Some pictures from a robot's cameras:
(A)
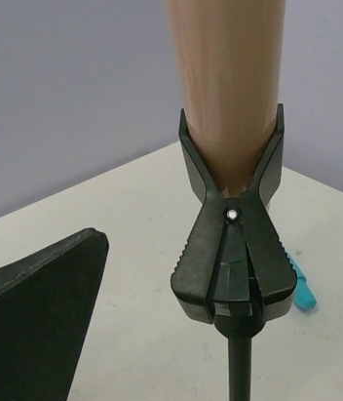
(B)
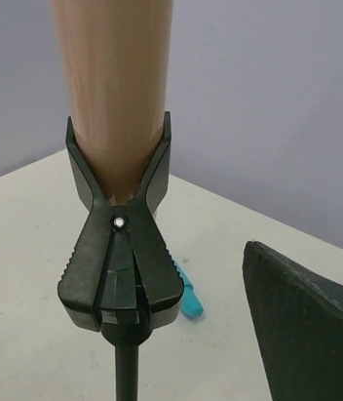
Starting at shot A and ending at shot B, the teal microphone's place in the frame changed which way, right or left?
Left.
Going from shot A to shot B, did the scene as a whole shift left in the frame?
Yes.
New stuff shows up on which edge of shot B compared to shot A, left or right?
Right.
